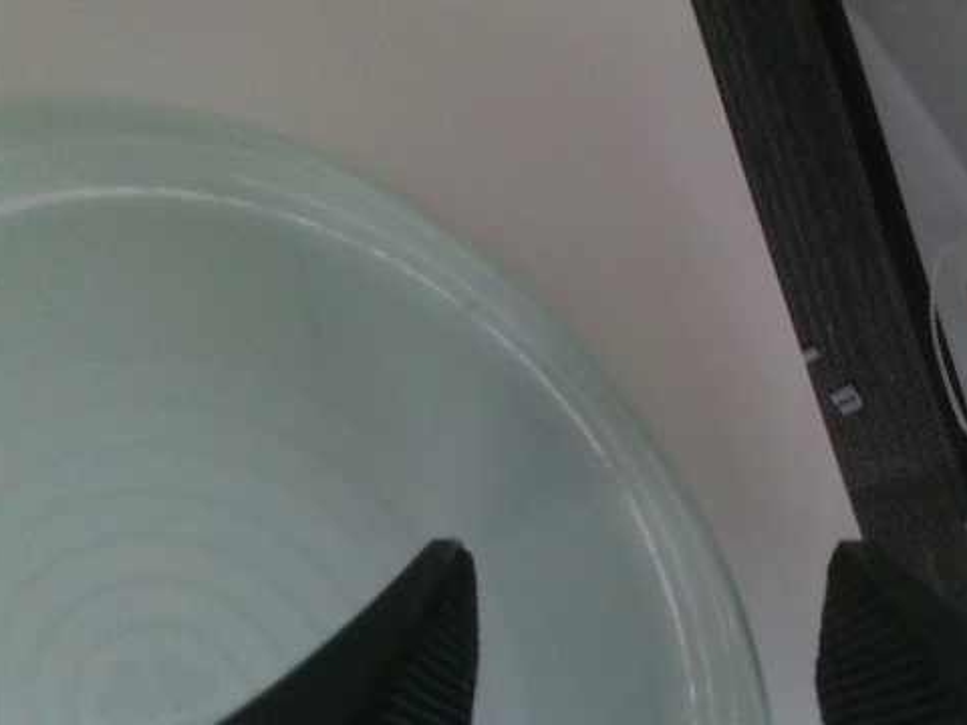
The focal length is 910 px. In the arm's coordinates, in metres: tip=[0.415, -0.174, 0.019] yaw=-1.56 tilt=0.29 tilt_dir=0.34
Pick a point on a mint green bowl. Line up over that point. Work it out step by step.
Mint green bowl: pixel (196, 444)
Going straight down, the gripper lands at: (648, 577)
Gap right in the image ≈ -0.072 m
Gap up in the image ≈ 0.019 m
Image right, in the arm's axes = (cos(yaw), sin(yaw)) = (cos(-1.56), sin(-1.56)) = (0.011, -1.000)
Image up, in the arm's axes = (-sin(yaw), cos(yaw)) = (1.000, 0.011)
Move = gap right × image right + gap up × image up = -0.072 × (0.011, -1.000) + 0.019 × (1.000, 0.011) = (0.018, 0.072) m
Target = tip + move = (0.415, -0.174) + (0.018, 0.072) = (0.433, -0.102) m
Distance to move = √(0.018² + 0.072²) = 0.074 m
Already lined up (within 0.02 m)? 0.074 ≥ 0.02, so no
